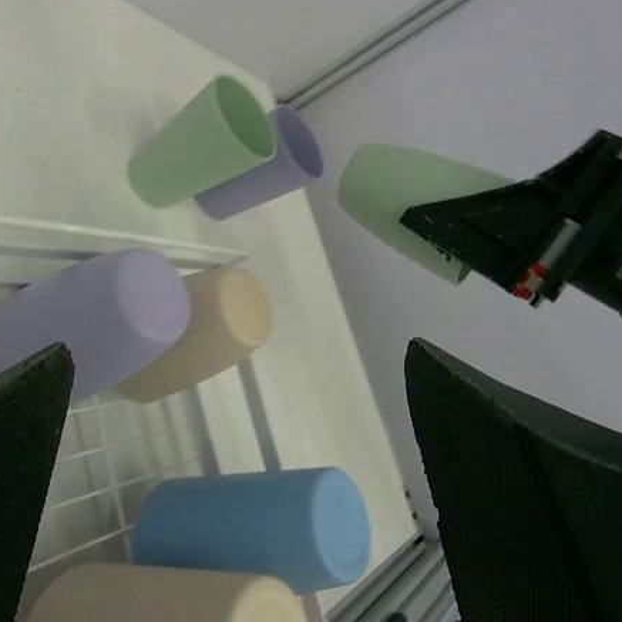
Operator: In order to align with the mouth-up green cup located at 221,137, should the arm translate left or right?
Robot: left
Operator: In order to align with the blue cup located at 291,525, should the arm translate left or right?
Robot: right
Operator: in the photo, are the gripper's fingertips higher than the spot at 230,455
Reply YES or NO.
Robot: YES
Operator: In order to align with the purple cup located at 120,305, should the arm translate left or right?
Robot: left
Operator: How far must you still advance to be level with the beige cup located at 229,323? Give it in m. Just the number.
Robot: 0.110
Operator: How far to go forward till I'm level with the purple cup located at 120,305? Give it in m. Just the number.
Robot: 0.080
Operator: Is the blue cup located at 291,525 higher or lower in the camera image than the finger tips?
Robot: lower
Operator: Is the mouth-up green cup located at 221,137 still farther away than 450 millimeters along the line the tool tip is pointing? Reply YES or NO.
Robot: NO
